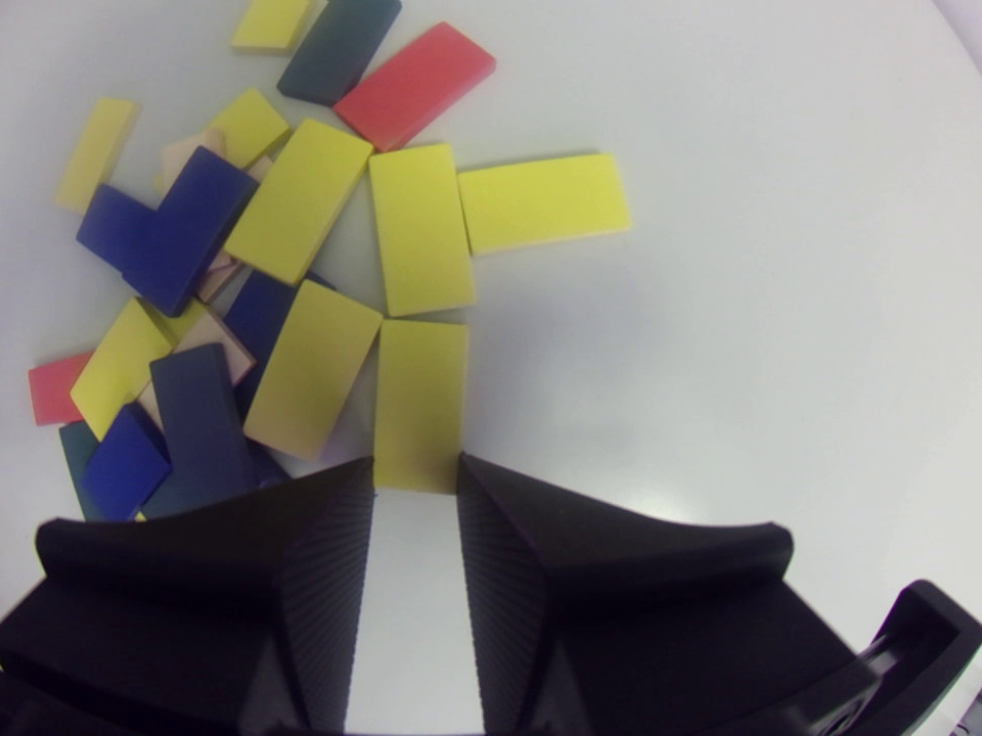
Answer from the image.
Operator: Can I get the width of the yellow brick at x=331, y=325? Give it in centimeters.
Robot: roughly 2.1 centimeters
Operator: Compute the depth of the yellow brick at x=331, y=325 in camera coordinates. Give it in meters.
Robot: It's 0.109 meters away.
